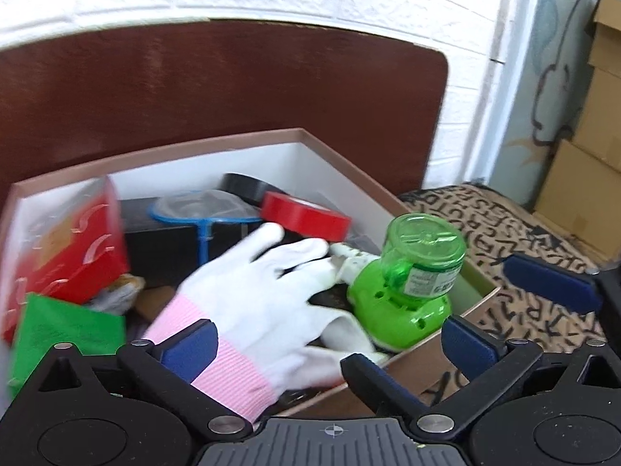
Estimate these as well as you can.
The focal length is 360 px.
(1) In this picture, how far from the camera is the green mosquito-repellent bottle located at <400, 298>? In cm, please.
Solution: 20cm.
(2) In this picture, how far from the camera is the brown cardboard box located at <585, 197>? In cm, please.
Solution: 95cm.
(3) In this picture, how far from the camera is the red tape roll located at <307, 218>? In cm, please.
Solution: 26cm.
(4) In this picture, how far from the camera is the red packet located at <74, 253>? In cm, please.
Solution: 17cm.
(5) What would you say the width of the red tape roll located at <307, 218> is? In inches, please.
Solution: 1in.
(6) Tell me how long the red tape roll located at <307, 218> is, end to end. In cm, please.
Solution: 7cm.
